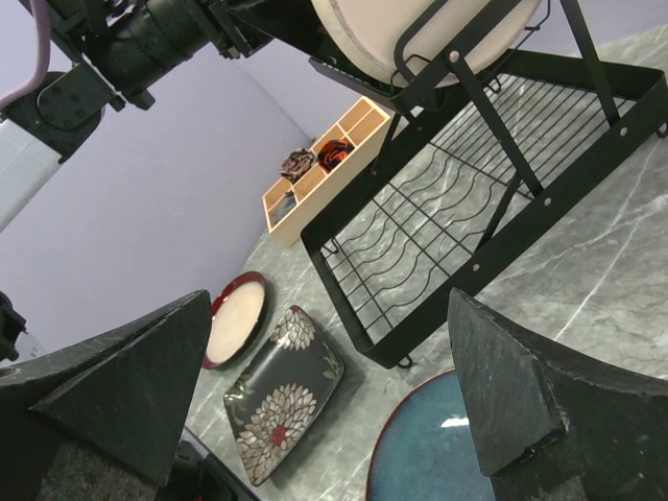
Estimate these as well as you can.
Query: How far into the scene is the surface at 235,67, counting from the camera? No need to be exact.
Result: 95 cm
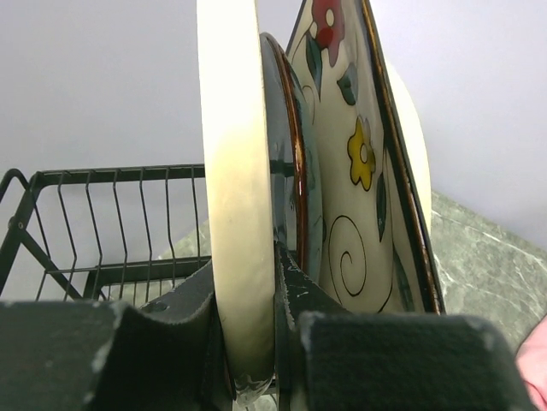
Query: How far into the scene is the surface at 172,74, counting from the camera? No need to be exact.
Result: 39 cm
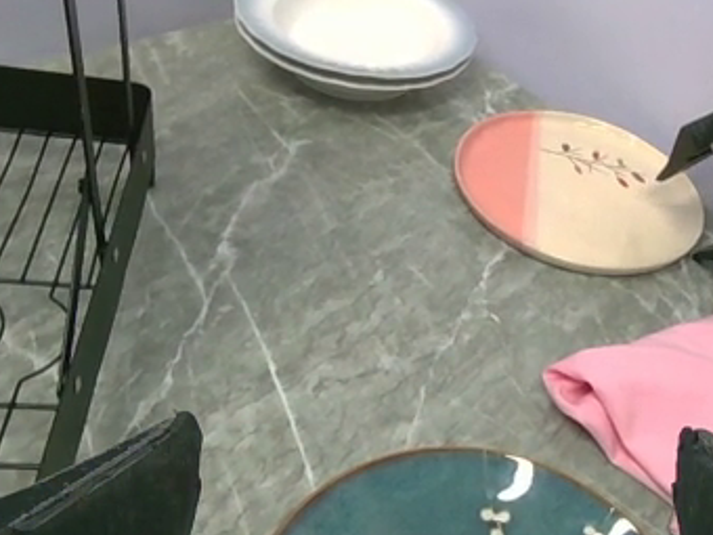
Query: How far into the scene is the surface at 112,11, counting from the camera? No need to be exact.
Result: 75 cm
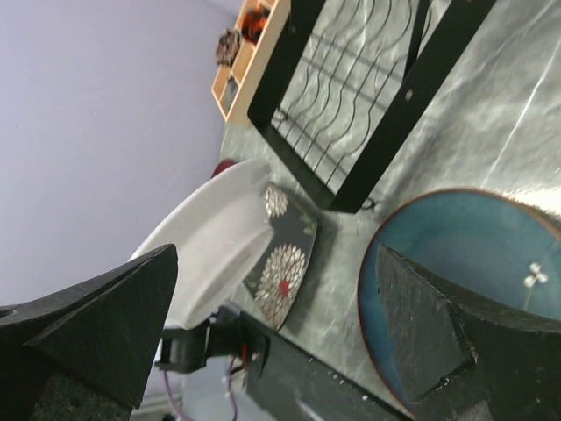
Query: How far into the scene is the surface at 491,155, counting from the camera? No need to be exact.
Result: 32 cm
